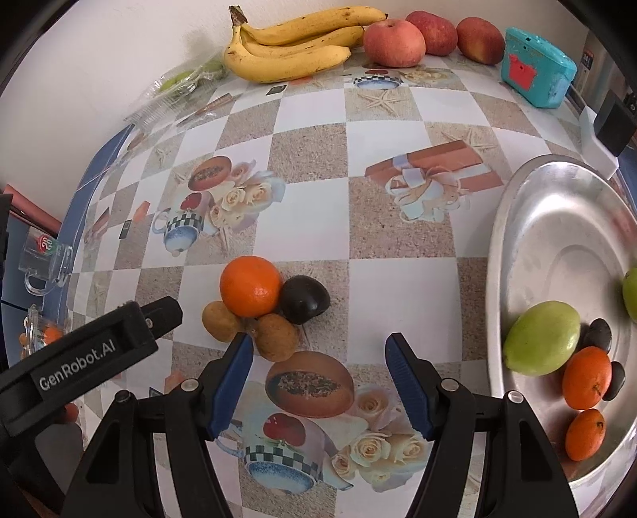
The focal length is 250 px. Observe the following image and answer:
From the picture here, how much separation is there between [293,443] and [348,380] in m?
0.05

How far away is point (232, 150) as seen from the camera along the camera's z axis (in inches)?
7.91

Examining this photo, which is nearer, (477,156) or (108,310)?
(477,156)

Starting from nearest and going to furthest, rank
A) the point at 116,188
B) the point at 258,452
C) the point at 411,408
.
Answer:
1. the point at 411,408
2. the point at 258,452
3. the point at 116,188

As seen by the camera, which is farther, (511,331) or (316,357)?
(316,357)

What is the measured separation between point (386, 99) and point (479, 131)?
0.09 m

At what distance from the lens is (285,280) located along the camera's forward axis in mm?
152

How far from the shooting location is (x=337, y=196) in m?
0.16

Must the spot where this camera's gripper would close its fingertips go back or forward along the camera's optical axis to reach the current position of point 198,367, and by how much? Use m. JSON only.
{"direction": "forward", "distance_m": 0.019}

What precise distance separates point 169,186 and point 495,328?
0.29 m

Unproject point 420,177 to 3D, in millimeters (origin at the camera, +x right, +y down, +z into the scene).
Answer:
(70, -65, 147)

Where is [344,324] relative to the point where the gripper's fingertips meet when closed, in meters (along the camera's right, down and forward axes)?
(0.014, -0.008, 0.006)

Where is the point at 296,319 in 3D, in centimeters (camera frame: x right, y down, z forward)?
(-1.1, 2.4, 12.6)

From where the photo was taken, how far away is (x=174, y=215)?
0.647 ft

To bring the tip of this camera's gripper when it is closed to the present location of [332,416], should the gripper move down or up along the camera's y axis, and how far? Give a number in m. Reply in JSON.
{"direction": "down", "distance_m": 0.043}

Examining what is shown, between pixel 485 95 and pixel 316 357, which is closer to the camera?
pixel 316 357

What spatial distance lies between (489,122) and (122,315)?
0.945ft

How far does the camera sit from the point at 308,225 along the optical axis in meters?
0.16

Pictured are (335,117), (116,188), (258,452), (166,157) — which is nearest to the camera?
(258,452)

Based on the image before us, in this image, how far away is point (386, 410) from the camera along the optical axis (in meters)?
0.11

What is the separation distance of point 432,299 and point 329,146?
13.4 centimetres

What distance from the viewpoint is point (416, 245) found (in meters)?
0.14

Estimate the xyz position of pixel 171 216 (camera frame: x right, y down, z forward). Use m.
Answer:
(-0.138, -0.054, 0.198)

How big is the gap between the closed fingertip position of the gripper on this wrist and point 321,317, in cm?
1.5

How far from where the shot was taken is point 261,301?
0.408 feet

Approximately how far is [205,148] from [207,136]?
0.02m

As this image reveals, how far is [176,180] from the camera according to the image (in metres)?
0.21
